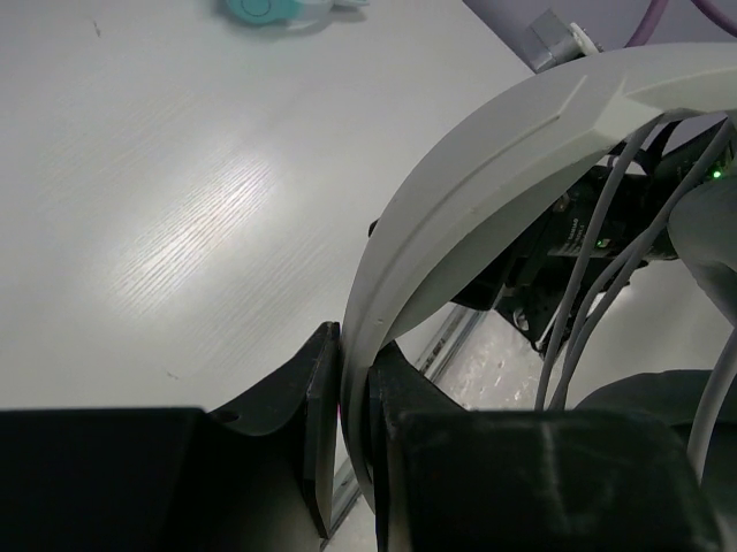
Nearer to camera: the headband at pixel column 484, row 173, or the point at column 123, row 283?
the headband at pixel column 484, row 173
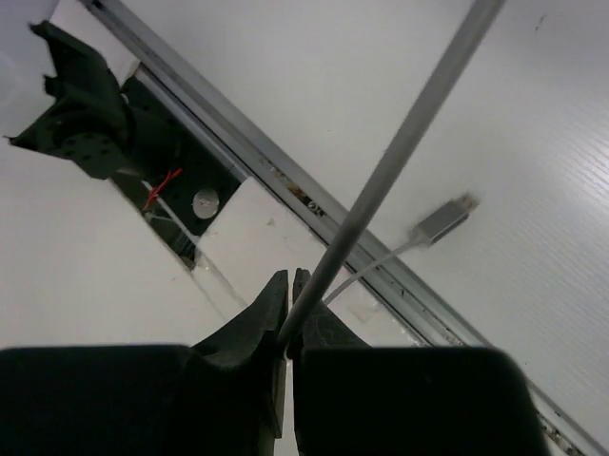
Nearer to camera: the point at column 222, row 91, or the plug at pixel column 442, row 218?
the plug at pixel column 442, row 218
